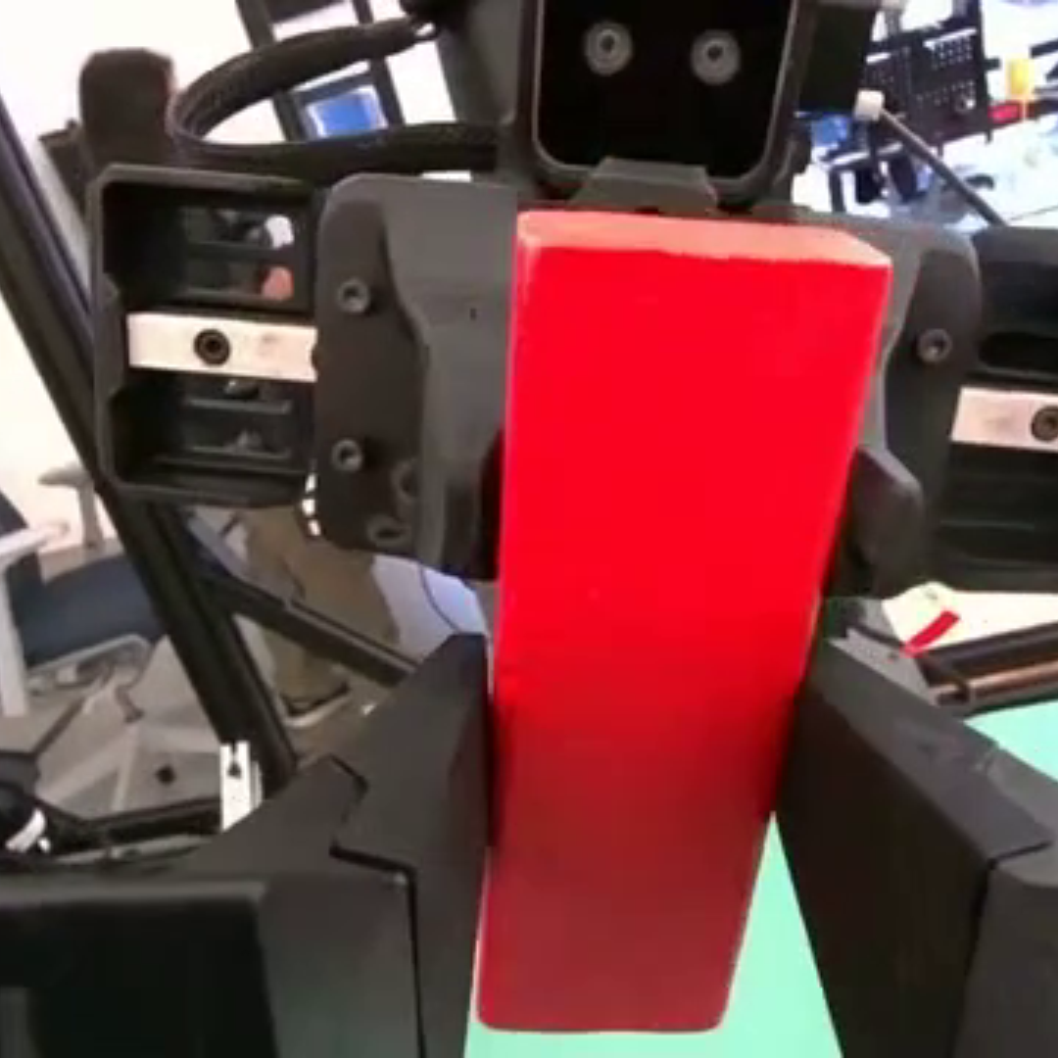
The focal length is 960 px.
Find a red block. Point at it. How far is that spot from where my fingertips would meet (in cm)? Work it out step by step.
Where the fingertips would meet: pixel (651, 691), depth ≈ 10.9 cm
Red block: pixel (692, 321), depth ≈ 7.1 cm
Forward = object depth - fingertip depth = 7.1 - 10.9 = -3.8 cm
Right of the fingertips ≈ -0.1 cm
Down from the fingertips ≈ -3.4 cm
Distance = √(forward² + right² + down²) = √((-3.8)² + (-0.1)² + (-3.4)²) = 5.1 cm
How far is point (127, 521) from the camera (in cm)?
58.0
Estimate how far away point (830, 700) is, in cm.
8.7
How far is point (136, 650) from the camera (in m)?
2.361
